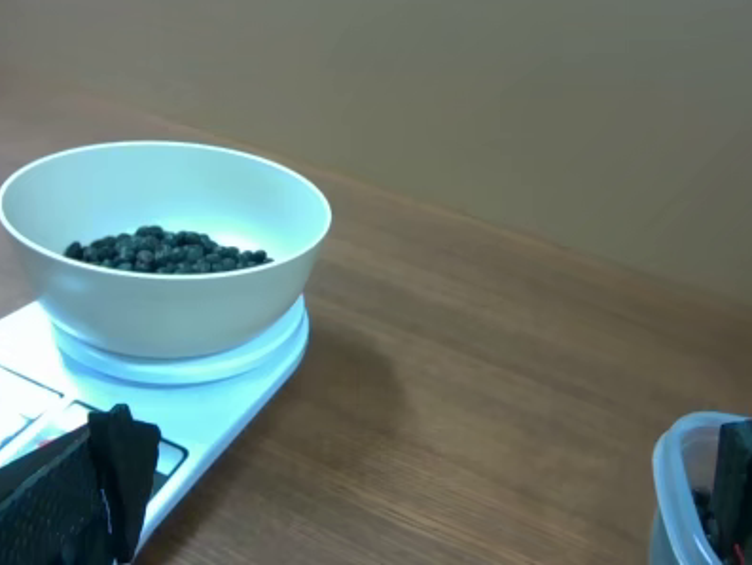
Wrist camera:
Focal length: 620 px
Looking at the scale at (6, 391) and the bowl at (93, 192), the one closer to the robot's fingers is the scale.
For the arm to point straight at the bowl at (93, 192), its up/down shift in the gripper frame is 6.6 cm down.
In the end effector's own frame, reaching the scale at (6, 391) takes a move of 20.9 cm left, 12.6 cm down and 16.1 cm forward.
